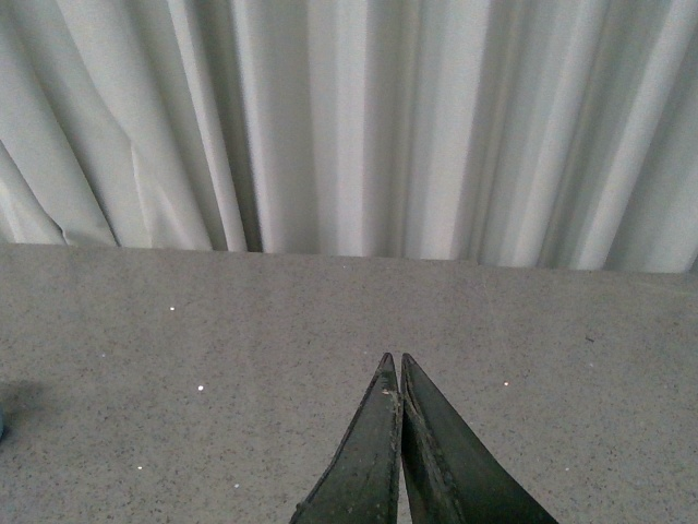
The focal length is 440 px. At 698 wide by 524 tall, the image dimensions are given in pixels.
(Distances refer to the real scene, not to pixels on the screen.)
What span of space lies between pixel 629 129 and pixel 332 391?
0.47m

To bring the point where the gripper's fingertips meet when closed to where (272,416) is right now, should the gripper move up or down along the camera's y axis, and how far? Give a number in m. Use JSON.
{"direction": "down", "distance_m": 0.120}

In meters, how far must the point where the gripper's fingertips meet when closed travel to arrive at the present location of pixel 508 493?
0.04

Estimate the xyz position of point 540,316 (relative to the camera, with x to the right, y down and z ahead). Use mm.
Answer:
(239, 61, 541)

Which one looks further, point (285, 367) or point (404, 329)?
point (404, 329)

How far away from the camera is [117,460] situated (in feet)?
1.23

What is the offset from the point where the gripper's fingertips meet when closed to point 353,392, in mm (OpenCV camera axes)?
(-3, 104, 337)

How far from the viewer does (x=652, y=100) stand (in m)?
0.50

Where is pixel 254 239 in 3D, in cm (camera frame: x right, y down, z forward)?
(-15.2, -4.4, 69.6)

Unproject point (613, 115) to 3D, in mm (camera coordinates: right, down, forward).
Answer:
(336, -194, 548)

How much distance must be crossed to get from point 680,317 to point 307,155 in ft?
1.75

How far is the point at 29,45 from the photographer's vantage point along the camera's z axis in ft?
1.75

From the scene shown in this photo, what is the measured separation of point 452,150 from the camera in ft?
1.89

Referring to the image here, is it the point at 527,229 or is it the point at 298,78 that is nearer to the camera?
the point at 298,78

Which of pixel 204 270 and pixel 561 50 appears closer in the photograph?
pixel 561 50

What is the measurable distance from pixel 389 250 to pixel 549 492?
422 millimetres

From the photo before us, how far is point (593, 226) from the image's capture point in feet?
1.98

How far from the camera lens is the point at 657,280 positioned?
0.61m

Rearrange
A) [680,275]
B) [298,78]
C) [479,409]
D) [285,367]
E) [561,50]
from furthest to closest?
1. [680,275]
2. [298,78]
3. [561,50]
4. [285,367]
5. [479,409]

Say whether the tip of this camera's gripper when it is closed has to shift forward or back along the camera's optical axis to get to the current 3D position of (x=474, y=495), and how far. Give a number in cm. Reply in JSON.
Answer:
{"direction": "back", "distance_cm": 4.0}

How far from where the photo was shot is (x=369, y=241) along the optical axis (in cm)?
65.9

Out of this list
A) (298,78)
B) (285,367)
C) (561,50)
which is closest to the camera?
(285,367)

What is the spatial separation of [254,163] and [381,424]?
57.3cm

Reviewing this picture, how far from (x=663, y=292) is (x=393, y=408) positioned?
2.155 feet

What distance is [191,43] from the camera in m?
0.51

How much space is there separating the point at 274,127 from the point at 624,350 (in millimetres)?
506

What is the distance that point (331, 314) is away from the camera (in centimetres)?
54.0
